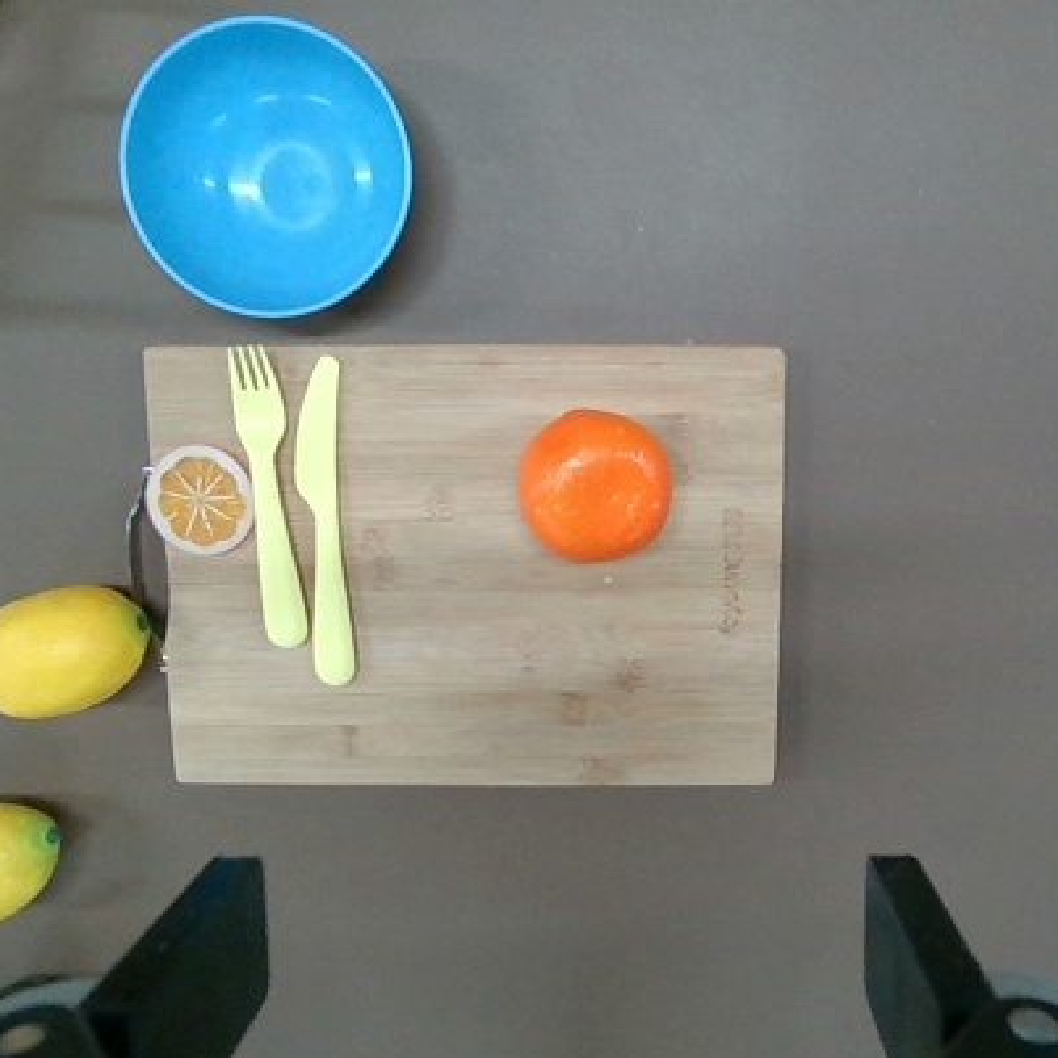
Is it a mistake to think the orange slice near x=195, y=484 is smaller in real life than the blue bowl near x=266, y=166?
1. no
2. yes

1

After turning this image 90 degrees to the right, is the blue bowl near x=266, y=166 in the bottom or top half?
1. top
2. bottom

1

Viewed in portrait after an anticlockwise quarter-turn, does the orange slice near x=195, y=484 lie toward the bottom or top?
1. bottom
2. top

1

